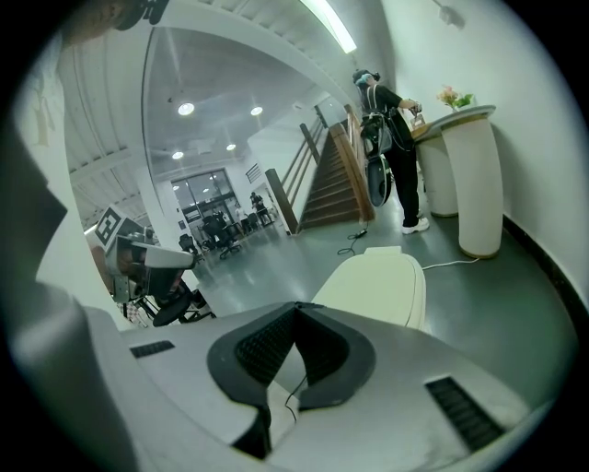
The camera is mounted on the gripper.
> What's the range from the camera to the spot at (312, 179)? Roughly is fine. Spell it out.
three hundred forty-four centimetres
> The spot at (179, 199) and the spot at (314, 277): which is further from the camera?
the spot at (179, 199)
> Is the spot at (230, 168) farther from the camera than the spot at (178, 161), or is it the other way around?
the spot at (230, 168)
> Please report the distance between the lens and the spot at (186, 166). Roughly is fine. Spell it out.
five hundred ninety-six centimetres
